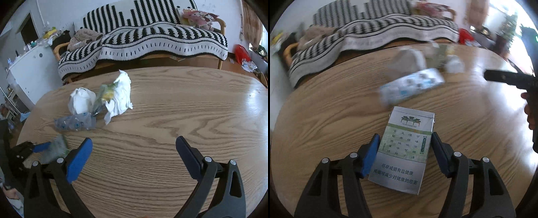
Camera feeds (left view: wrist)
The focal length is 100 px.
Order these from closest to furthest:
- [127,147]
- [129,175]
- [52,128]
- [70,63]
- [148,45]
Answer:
[129,175] → [127,147] → [52,128] → [148,45] → [70,63]

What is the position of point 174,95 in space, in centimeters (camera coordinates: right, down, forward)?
(8.3, -3.2, 20.4)

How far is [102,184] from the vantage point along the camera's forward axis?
125mm

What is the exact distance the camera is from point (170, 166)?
12.5 centimetres

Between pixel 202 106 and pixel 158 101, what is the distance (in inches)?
3.54

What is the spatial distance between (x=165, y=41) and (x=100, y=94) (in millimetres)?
673

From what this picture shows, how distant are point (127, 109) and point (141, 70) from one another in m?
0.152

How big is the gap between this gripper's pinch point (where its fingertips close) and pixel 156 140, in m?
0.044

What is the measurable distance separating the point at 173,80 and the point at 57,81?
1.639 m

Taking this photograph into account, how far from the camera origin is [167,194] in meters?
0.100

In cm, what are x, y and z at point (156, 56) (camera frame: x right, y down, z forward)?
(16.5, -40.3, 68.8)

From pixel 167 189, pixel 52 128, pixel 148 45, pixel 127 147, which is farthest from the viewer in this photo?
pixel 148 45

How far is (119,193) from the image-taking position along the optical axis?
11.3 centimetres

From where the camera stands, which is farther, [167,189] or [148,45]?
[148,45]

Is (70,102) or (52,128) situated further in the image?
(52,128)

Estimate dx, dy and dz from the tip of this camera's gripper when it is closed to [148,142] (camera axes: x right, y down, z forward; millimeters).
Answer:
(20, 14, 27)

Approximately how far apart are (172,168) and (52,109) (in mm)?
404

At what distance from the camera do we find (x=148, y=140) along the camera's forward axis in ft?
0.520

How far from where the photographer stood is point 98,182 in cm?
12.8

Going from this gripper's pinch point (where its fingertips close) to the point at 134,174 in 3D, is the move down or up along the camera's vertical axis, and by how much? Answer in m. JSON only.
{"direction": "down", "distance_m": 0.057}

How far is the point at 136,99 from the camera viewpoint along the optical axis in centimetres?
21.8

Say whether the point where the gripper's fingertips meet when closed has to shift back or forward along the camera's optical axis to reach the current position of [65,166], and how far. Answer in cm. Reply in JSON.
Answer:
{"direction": "back", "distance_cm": 7.1}

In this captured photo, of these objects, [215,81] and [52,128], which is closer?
[215,81]

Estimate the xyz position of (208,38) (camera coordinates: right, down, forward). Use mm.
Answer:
(569, -551, 480)

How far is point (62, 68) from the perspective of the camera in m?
0.775

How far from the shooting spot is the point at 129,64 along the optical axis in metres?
0.738

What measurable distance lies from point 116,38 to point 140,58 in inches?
10.10
